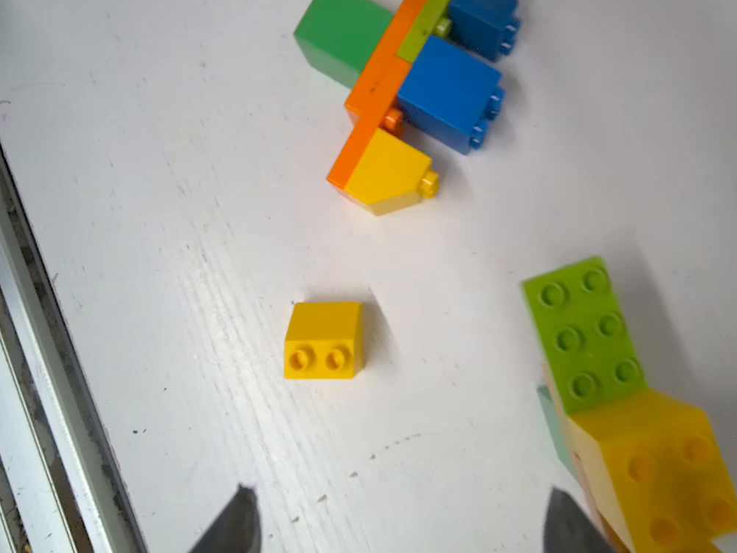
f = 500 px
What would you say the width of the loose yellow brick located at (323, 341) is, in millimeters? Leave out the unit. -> 35
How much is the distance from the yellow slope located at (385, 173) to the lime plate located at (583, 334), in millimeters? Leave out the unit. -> 104
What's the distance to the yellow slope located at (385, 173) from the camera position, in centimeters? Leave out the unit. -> 22.5
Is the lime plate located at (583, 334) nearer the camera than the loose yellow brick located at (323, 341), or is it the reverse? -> lime plate
